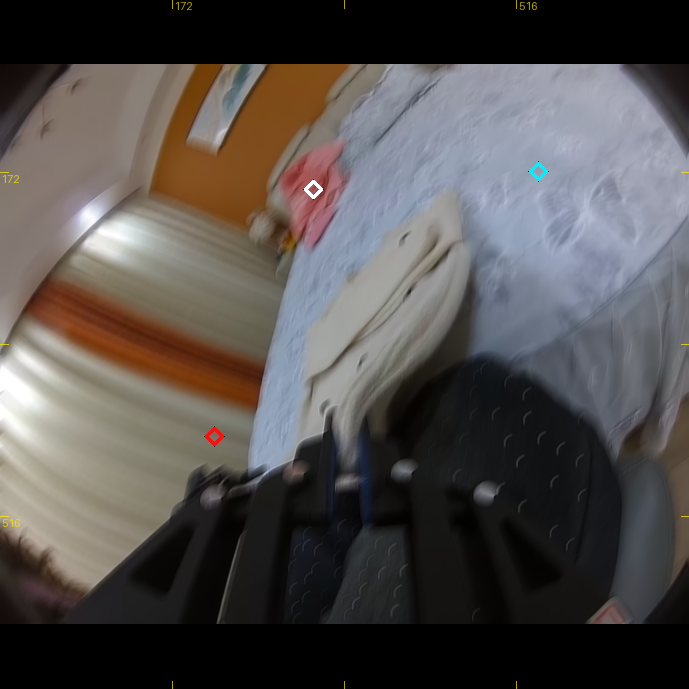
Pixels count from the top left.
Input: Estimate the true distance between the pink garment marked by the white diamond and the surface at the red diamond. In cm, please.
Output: Roughly 167.2cm.
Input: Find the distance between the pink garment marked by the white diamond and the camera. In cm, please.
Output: The depth is 147.3cm.
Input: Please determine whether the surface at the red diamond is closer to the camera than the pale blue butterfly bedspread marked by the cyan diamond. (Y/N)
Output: N.
